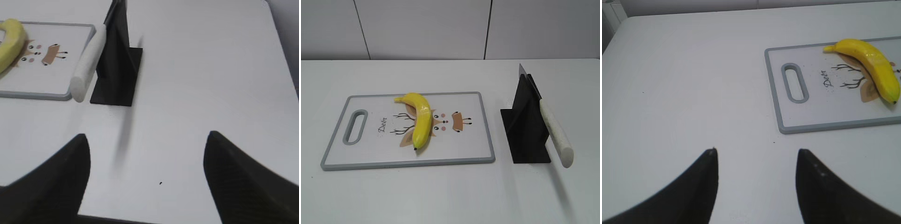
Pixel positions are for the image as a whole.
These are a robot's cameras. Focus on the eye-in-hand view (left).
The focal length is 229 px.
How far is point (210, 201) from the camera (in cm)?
33.1
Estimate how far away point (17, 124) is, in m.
0.408
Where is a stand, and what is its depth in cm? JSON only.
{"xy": [116, 60], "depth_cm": 40.8}
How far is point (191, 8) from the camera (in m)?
0.600
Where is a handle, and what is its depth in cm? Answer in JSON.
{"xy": [87, 65], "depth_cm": 28.4}
